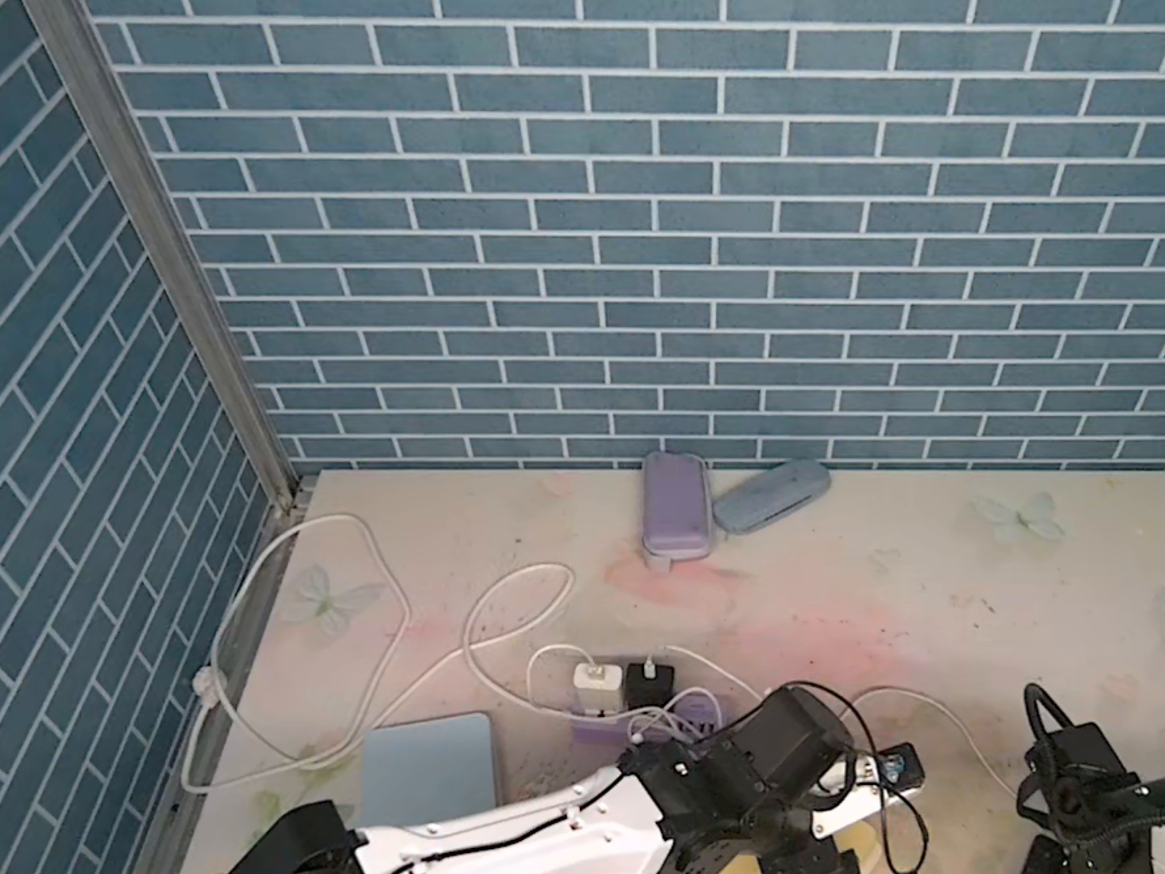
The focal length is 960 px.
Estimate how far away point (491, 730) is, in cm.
98.6
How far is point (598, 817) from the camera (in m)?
0.551
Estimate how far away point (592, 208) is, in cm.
98.1
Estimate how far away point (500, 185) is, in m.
0.963
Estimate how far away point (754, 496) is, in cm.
119.4
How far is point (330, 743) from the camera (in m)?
0.984
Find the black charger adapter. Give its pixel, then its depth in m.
(643, 691), 0.950 m
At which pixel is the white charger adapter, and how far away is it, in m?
(601, 686), 0.939 m
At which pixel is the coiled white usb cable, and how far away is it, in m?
(592, 665), 0.925 m
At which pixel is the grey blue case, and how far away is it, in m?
(786, 488), 1.198 m
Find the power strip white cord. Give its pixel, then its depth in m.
(382, 700), 1.017 m
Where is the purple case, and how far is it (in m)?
(677, 508), 1.176 m
